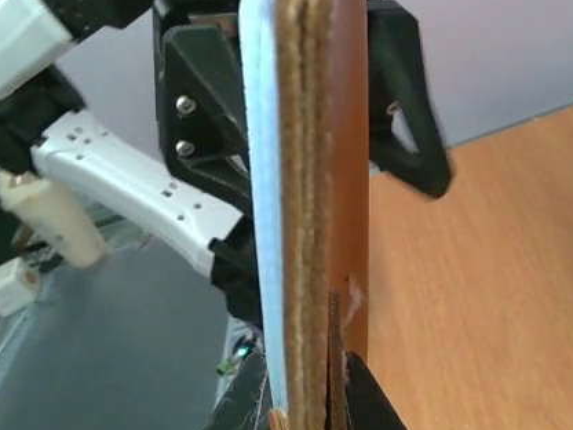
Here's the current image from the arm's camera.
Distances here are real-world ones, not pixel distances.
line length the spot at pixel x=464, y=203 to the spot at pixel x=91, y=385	47.9 cm
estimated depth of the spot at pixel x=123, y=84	74.5 cm
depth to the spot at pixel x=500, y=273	51.5 cm
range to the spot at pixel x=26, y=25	35.9 cm
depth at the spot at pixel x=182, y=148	21.7 cm
